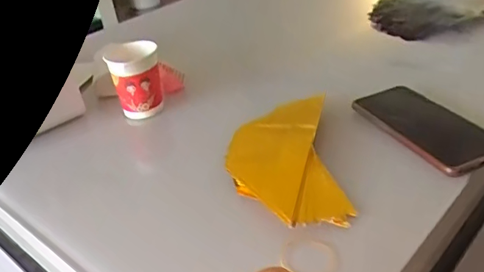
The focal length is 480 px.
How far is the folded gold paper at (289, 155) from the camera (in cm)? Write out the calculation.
Opposite edges: (309, 96), (345, 228)
Actual size ≈ 13.4 cm
Size in the image = sqrt((345 - 309)^2 + (228 - 96)^2) = 137 px
Distance from the camera = focal length * actual size / size in the image = 480 * 13.4 / 137 = 46.9 cm
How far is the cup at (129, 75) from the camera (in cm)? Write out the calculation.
Opposite edges: (128, 42), (141, 119)
Actual size ≈ 10.1 cm
Size in the image = sqrt((141 - 128)^2 + (119 - 42)^2) = 78 px
Distance from the camera = focal length * actual size / size in the image = 480 * 10.1 / 78 = 62.2 cm
